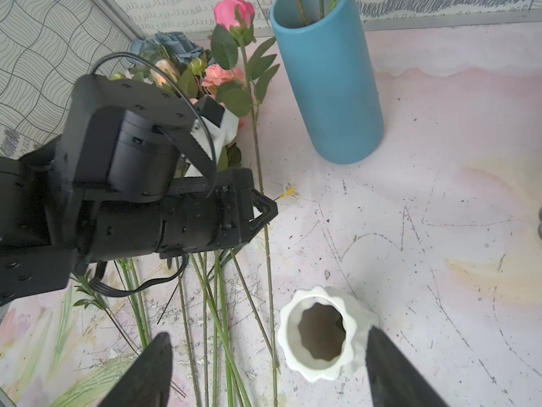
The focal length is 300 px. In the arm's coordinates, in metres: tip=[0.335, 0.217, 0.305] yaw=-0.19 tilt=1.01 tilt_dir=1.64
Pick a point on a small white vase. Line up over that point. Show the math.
Small white vase: pixel (324, 350)
Going straight down, the gripper lands at: (338, 348)
Offset right in the picture ≈ -0.009 m
Offset up in the picture ≈ -0.001 m
Picture right, in the arm's axes = (cos(yaw), sin(yaw)) = (cos(-0.19), sin(-0.19)) = (0.982, -0.189)
Picture up, in the arm's axes = (-sin(yaw), cos(yaw)) = (0.189, 0.982)
Move = offset right * picture right + offset up * picture up = -0.009 * (0.982, -0.189) + (-0.001) * (0.189, 0.982) = (-0.009, 0.001) m
Target = tip + move = (0.335, 0.217) + (-0.009, 0.001) = (0.326, 0.218) m
Length of the move = sqrt((-0.009)^2 + 0.001^2) = 0.009 m
Already lined up (within 0.02 m)? 0.009 < 0.02, so yes
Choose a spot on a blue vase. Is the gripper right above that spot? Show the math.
Blue vase: pixel (324, 49)
Going straight down, the gripper lands at: (338, 348)
Offset right in the picture ≈ 0.018 m (measured parallel to the ground, though from here the point appears left of the landing spot)
Offset up in the picture ≈ 0.208 m
Picture right, in the arm's axes = (cos(yaw), sin(yaw)) = (cos(-0.19), sin(-0.19)) = (0.982, -0.189)
Picture up, in the arm's axes = (-sin(yaw), cos(yaw)) = (0.189, 0.982)
Move = offset right * picture right + offset up * picture up = 0.018 * (0.982, -0.189) + 0.208 * (0.189, 0.982) = (0.057, 0.201) m
Target = tip + move = (0.335, 0.217) + (0.057, 0.201) = (0.392, 0.418) m
Length of the move = sqrt(0.057^2 + 0.201^2) = 0.209 m
Lined up (within 0.02 m)? 0.209 >= 0.02, so no
